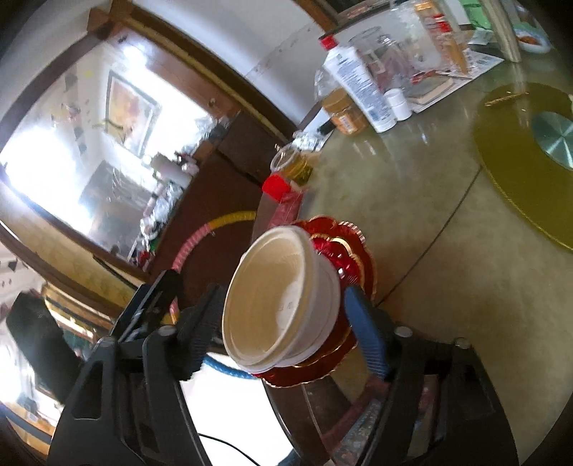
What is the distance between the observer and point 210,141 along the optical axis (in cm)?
117.5

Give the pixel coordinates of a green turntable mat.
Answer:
(519, 151)

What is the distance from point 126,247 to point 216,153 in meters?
0.73

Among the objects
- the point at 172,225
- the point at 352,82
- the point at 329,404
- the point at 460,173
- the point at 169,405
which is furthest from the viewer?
the point at 172,225

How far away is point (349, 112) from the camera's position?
13.34 inches

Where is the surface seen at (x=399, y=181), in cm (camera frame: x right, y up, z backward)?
(17.2, 7.8, -28.9)

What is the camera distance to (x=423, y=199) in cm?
24.8

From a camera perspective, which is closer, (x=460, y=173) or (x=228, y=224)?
(x=460, y=173)

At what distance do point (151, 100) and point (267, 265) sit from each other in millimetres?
1809

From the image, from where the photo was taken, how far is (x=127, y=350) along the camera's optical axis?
6.5 centimetres

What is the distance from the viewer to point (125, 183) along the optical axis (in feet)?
3.17

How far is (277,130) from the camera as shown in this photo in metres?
1.61

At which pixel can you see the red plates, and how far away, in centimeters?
[344, 244], 23.2 centimeters

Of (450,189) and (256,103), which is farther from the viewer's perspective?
(256,103)

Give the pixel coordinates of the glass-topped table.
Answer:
[412,222]

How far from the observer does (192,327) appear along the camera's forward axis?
8.0 cm

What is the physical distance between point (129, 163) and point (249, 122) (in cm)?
82.7

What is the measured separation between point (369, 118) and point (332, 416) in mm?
437

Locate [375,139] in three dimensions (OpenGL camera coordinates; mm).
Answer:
(172, 178, -364)

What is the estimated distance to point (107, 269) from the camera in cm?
76.3
